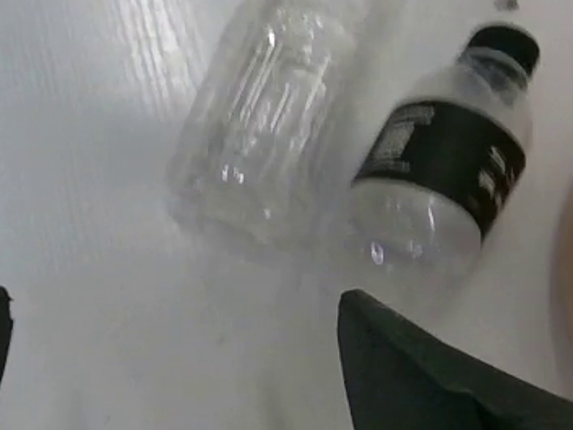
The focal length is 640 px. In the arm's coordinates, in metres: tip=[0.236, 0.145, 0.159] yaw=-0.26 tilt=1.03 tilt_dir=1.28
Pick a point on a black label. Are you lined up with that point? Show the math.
Black label: pixel (443, 148)
Spot straight below the gripper: (173, 311)
Error right in the picture ≈ 0.104 m
Error up in the picture ≈ 0.061 m
Picture right, in the arm's axes = (cos(yaw), sin(yaw)) = (cos(-0.26), sin(-0.26)) = (0.966, -0.257)
Picture up, in the arm's axes = (-sin(yaw), cos(yaw)) = (0.257, 0.966)
Move = error right × picture right + error up × picture up = 0.104 × (0.966, -0.257) + 0.061 × (0.257, 0.966) = (0.116, 0.032) m
Target = tip + move = (0.236, 0.145) + (0.116, 0.032) = (0.352, 0.177) m
Length of the move = √(0.116² + 0.032²) = 0.120 m
Lined up (within 0.02 m)? 0.120 ≥ 0.02, so no
